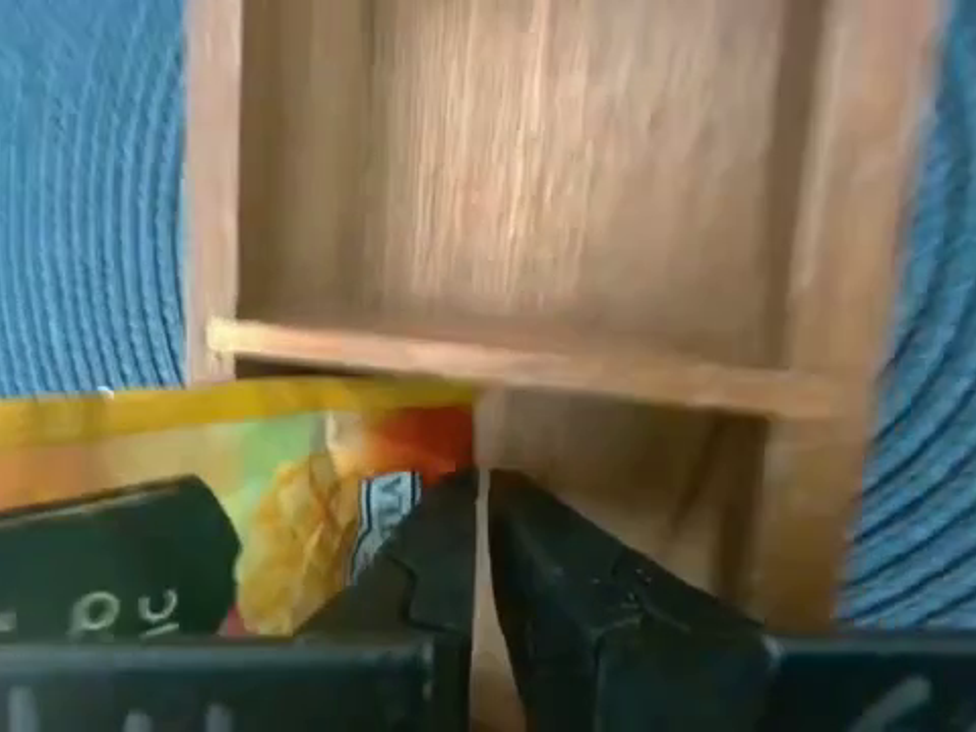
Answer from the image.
Question: If you want to line up with the orange-and-yellow tea sachet located at column 224, row 458, is it a left or a right move? Reply in plain English.
Answer: Left, I think.

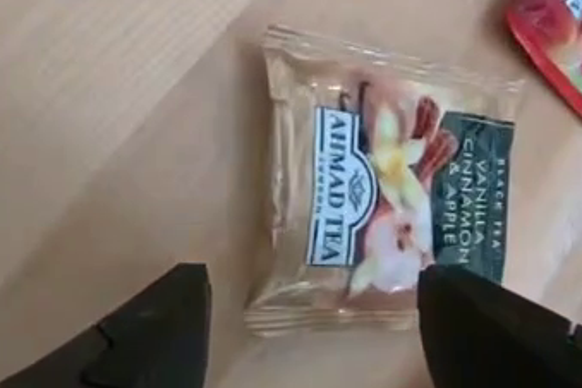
Question: If you want to line up with the tea sachet located at column 387, row 205, is it a left or a right move? Reply in plain English.
Answer: Right, I think.

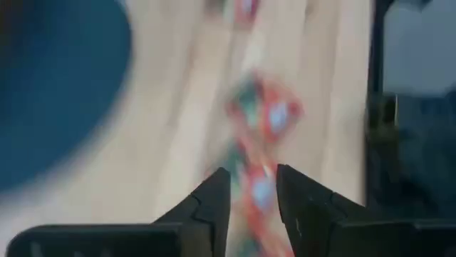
Question: If you want to line up with the red sachet located at column 260, row 188, is it a left or a right move? Reply in plain English.
Answer: Right, I think.

